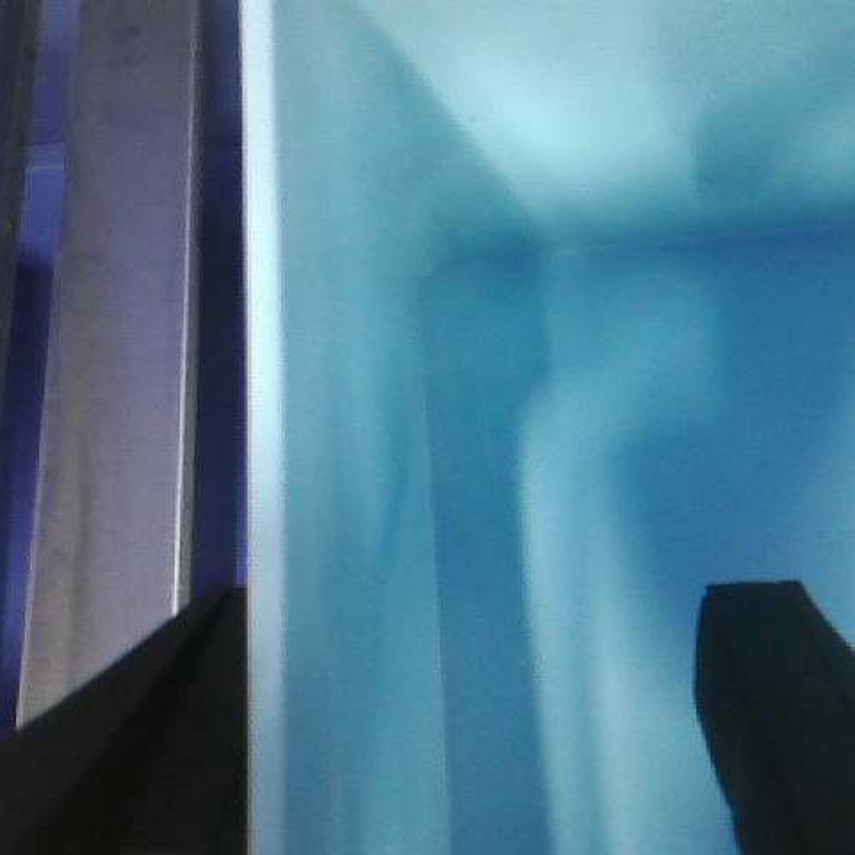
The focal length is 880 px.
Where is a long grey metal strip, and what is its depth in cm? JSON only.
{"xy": [116, 446], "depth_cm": 20.3}
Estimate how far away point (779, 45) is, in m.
0.151
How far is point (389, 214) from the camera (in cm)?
16.2
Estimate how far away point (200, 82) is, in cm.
23.1
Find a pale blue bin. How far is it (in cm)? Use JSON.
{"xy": [651, 301], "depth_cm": 20.4}
